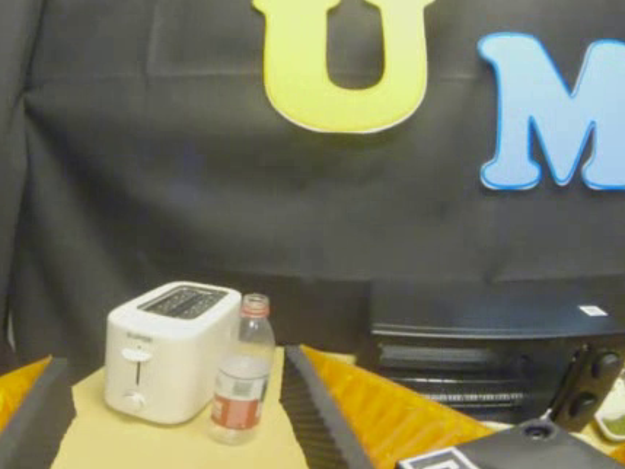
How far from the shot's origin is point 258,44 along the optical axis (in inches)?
32.36

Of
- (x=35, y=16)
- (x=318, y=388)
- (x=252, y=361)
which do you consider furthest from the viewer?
(x=35, y=16)

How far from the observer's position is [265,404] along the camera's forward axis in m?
0.681

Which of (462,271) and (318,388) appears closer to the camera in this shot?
(318,388)

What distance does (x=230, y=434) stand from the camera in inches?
22.07

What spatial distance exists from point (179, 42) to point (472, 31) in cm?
59.2

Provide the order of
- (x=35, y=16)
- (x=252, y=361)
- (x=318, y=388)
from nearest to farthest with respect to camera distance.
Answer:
(x=318, y=388)
(x=252, y=361)
(x=35, y=16)

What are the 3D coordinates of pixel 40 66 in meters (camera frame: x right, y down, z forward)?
(-0.581, -0.410, 0.821)

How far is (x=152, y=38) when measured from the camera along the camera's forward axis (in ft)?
2.734

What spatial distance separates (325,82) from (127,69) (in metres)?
0.409

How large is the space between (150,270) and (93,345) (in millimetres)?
256

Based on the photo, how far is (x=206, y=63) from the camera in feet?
2.732

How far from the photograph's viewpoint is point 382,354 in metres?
0.535

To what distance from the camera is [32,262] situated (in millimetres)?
894

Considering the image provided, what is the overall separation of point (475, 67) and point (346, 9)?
0.282m

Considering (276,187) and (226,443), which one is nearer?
(226,443)

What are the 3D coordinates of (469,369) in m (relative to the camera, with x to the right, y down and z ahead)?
(0.263, 0.246, 0.691)

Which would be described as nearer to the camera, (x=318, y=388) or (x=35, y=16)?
(x=318, y=388)

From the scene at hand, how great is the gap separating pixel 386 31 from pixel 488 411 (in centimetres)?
74.7

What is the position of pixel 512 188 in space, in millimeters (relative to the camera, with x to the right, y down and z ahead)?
(380, -76, 818)

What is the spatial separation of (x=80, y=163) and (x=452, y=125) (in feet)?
2.454

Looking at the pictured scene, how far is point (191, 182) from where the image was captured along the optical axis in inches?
34.58

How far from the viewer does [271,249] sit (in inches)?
34.92
